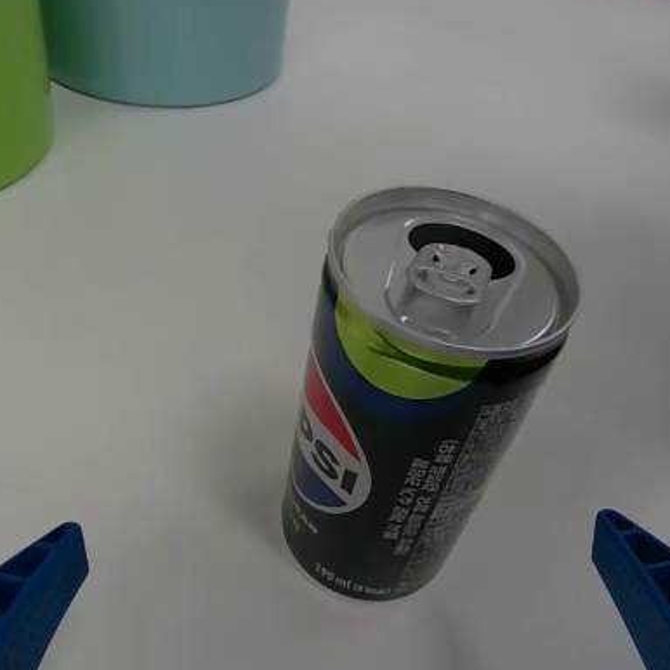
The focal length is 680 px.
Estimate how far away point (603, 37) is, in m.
0.563
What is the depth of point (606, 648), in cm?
18.8
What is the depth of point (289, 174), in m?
0.342
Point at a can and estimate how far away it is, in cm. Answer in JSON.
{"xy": [426, 342], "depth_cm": 12.2}
